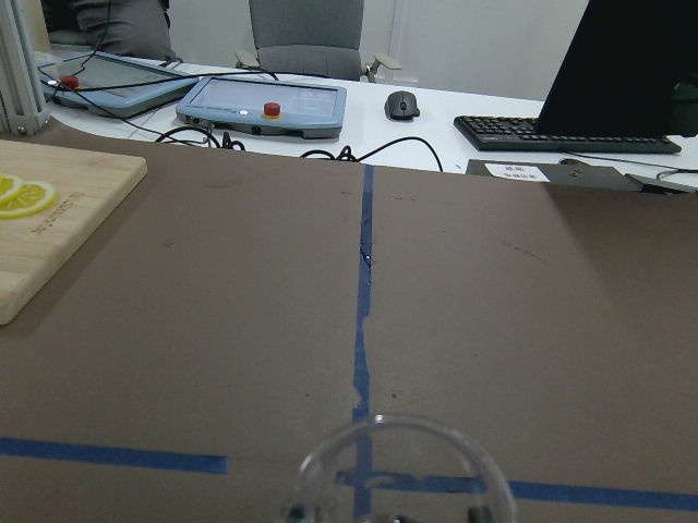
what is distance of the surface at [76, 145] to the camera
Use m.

0.542 meters

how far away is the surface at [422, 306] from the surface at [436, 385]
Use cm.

7.9 centimeters

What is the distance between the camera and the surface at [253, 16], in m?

1.841 meters

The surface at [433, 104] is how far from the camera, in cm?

112.9 centimeters

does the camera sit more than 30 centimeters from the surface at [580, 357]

Yep

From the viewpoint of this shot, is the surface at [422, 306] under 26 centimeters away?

Nope

